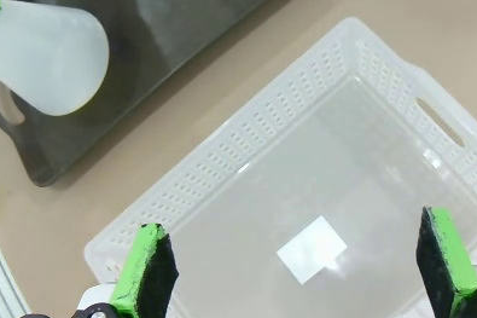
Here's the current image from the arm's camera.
estimated width of the small white label	5.0cm
the dark brown tray camera range	45.3cm
